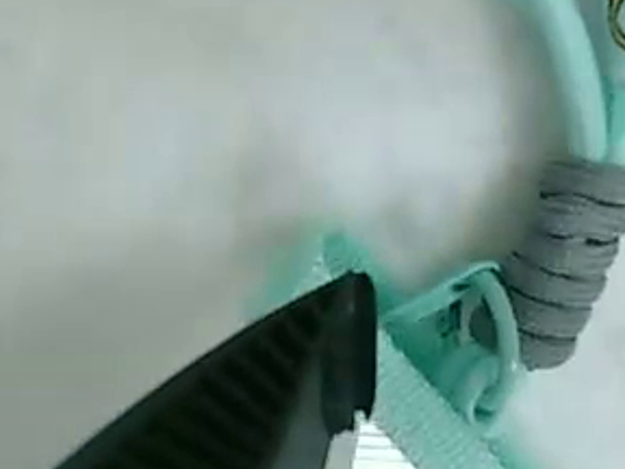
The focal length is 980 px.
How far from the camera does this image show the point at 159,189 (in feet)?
0.584

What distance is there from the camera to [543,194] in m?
0.165

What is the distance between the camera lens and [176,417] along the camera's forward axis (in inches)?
4.22

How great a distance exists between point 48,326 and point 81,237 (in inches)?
0.73

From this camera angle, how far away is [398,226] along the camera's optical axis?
173mm

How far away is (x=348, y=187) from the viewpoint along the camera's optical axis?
0.565ft

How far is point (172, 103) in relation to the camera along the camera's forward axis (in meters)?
0.173

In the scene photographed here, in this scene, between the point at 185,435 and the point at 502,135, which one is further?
the point at 502,135

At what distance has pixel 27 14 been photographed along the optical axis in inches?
6.78

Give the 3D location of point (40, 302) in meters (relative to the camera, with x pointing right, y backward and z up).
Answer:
(-0.049, -0.188, -0.012)

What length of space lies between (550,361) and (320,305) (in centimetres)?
5.9

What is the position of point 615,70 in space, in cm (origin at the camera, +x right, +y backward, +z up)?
(5.0, -15.6, 2.7)

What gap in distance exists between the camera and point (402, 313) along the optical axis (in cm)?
17.3

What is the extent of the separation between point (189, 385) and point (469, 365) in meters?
0.072

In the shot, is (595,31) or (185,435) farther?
(595,31)

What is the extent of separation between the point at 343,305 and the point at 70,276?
7.5 cm
